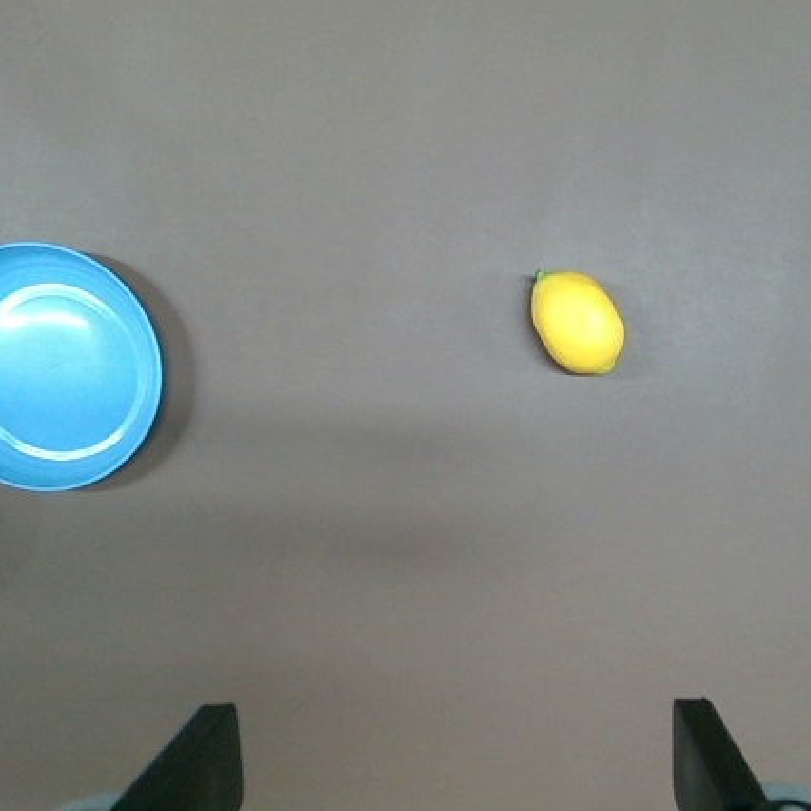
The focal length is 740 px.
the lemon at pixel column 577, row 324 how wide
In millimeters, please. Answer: Best guess: 68mm.
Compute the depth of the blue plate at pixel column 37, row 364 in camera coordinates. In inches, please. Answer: It's about 23.3in away.
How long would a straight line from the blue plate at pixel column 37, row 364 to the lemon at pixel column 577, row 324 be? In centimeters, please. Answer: roughly 43.7cm
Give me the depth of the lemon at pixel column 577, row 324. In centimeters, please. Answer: I'd estimate 54.1cm.
